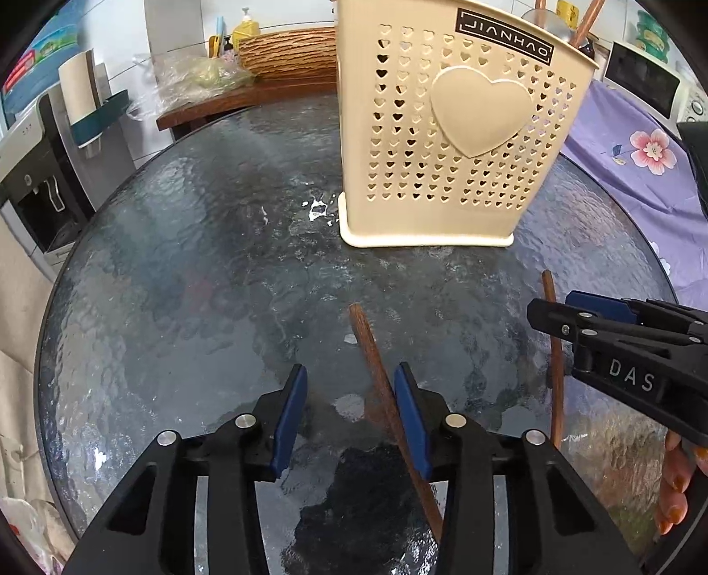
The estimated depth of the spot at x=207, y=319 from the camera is 15 centimeters.
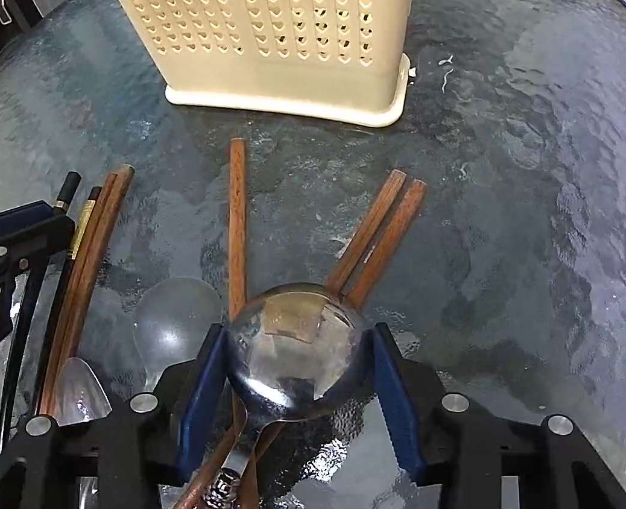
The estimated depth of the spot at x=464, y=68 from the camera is 18 centimeters.
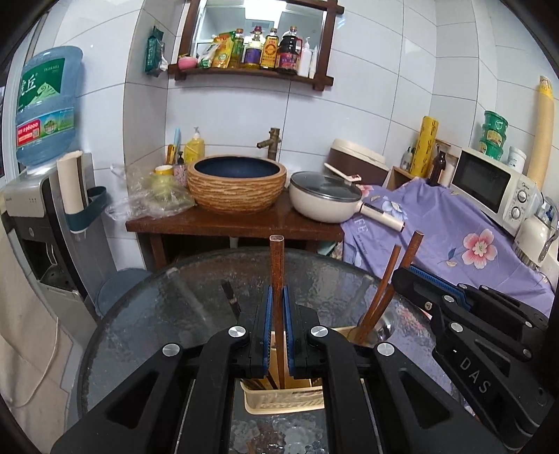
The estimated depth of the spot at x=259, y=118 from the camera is 91 centimeters.
